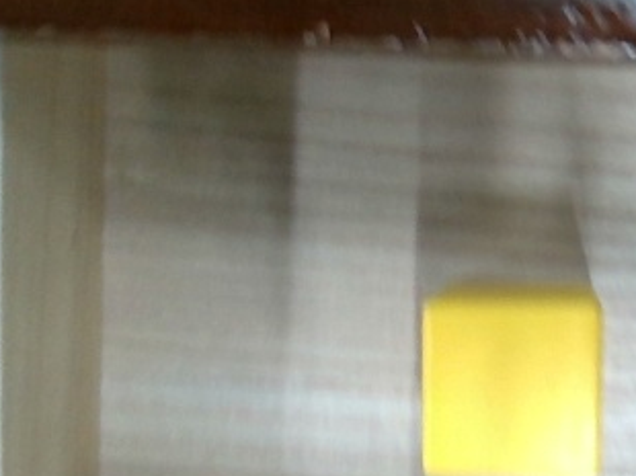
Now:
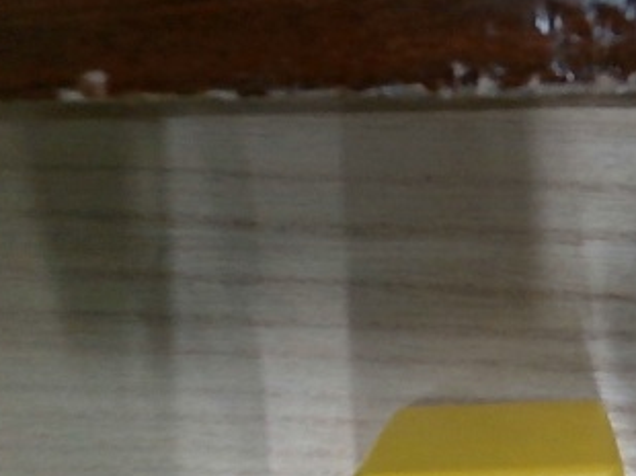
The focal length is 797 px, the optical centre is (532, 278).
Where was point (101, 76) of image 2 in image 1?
[327, 26]
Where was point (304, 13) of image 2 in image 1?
[440, 1]
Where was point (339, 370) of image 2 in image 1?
[407, 253]
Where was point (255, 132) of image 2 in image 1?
[361, 83]
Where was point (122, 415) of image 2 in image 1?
[252, 278]
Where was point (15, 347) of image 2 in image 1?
[180, 225]
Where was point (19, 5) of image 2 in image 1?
out of view
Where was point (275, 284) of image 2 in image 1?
[368, 190]
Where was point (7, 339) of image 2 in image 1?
[175, 219]
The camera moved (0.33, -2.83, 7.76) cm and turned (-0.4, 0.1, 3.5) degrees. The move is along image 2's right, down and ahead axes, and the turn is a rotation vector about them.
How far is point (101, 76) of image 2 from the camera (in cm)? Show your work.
In image 1: (327, 26)
Lens distortion: small
Corrected for the turn = (327, 26) rotated by (0.4, -0.1, -3.5) degrees = (310, 33)
Parallax in x = 310 - 101 = 209 px
Pixels from centre = 310 - 532 = -222 px
Depth = (focal length * move right - pixels from centre * move ahead) / parallax = (797 * 0.33 - (-222) * 7.76) / 209 = (263.01 - (-1722.72)) / 209 = 1985.73 / 209 = 9.5 cm
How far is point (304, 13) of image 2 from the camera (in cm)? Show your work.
In image 1: (440, 1)
Lens distortion: small
Corrected for the turn = (440, 1) rotated by (0.4, -0.1, -3.5) degrees = (421, 1)
Parallax in x = 421 - 304 = 117 px
Pixels from centre = 421 - 532 = -111 px
Depth = (focal length * move right - pixels from centre * move ahead) / parallax = (797 * 0.33 - (-111) * 7.76) / 117 = (263.01 - (-861.36)) / 117 = 1124.37 / 117 = 9.6 cm
